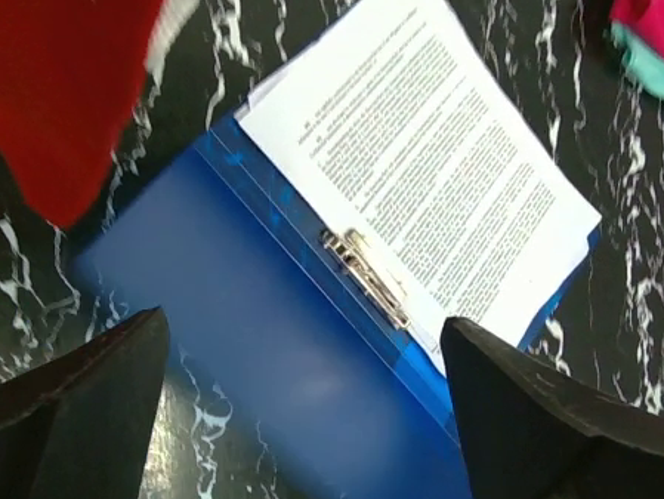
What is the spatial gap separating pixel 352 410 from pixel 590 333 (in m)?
0.28

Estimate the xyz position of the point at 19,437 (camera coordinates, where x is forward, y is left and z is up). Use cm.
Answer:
(7.2, 4.0, -2.4)

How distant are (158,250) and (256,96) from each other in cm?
12.6

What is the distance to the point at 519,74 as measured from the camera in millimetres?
530

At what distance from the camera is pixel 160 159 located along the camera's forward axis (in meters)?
0.37

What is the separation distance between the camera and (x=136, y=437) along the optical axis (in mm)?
121

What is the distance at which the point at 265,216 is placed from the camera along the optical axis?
0.40 m

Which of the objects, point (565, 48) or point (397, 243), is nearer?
point (397, 243)

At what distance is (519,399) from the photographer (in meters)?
0.10

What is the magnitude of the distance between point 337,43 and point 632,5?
34.2 centimetres

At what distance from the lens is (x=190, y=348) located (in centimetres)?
36.8

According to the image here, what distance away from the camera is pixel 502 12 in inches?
20.60

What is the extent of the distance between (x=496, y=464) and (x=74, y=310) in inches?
11.51

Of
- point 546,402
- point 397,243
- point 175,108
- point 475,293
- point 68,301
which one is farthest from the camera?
point 475,293

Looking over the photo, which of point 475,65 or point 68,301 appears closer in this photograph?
point 68,301

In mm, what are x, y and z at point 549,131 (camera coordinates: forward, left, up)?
(545, -203, 111)

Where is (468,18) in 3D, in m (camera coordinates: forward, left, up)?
(0.503, -0.118, 0.200)

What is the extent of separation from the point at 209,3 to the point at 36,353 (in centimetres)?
25.0

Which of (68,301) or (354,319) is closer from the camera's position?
(68,301)

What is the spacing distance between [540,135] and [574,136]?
1.86 inches

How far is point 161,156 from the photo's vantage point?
36.7cm

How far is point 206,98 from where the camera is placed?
383 millimetres

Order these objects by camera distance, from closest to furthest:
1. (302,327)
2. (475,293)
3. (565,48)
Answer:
(302,327), (475,293), (565,48)
